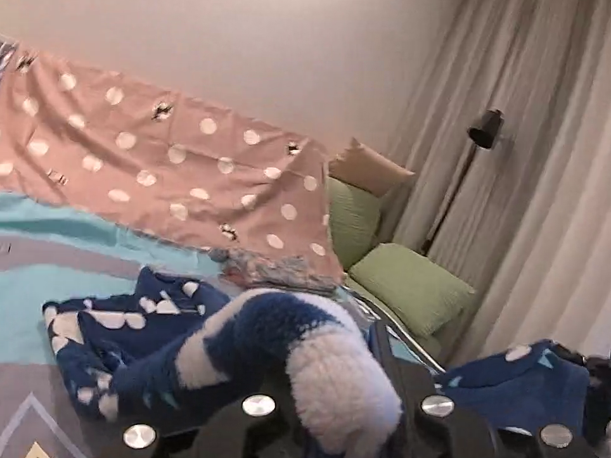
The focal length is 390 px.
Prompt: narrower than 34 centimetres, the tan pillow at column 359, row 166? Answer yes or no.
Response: yes

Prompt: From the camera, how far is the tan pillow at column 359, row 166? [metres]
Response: Close to 1.861 metres.

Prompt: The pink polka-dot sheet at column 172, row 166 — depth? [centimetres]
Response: Looks like 130.2 centimetres.

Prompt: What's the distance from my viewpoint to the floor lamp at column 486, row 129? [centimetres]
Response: I'd estimate 147.7 centimetres.

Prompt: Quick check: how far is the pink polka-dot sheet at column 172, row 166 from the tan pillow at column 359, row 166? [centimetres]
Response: approx 89.6 centimetres

